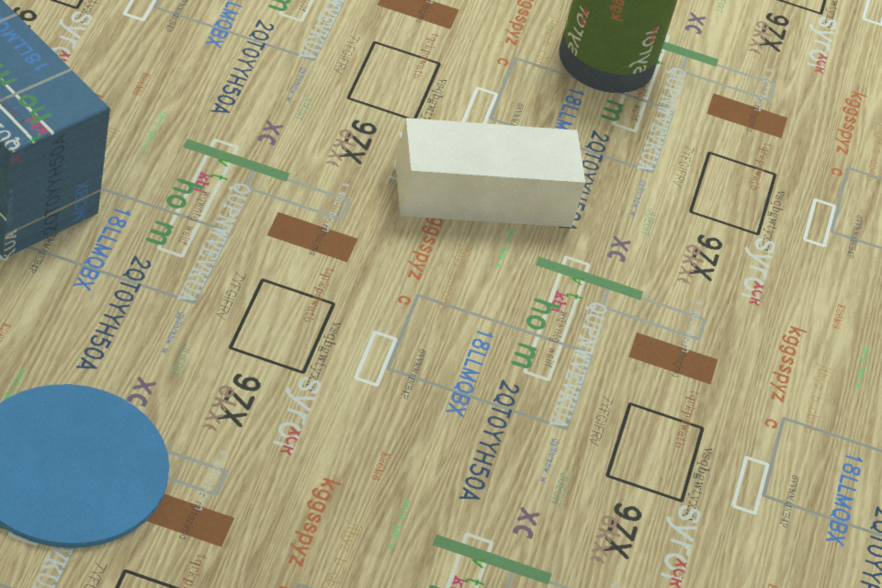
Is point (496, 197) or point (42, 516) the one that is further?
point (496, 197)

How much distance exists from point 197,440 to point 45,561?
106 millimetres

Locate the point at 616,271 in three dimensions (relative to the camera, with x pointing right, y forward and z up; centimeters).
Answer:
(9.6, 142.0, 1.2)

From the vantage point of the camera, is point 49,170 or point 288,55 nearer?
point 49,170

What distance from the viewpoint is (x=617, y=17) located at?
1474mm

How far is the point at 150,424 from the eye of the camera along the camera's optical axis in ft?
4.227

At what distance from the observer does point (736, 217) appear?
57.68 inches

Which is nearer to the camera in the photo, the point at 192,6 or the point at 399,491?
the point at 399,491

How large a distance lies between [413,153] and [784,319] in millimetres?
221

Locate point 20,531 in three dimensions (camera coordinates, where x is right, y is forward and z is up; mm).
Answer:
(-199, 1232, -112)

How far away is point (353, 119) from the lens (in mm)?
1463

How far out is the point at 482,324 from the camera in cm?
137.7

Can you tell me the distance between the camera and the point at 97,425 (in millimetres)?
1282

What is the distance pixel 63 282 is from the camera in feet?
4.414

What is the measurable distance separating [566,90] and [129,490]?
397 millimetres

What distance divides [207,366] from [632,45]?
1.092 feet

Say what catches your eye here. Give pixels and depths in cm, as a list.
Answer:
- coaster (77, 466): 126.3 cm

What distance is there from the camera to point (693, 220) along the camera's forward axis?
1.457 metres
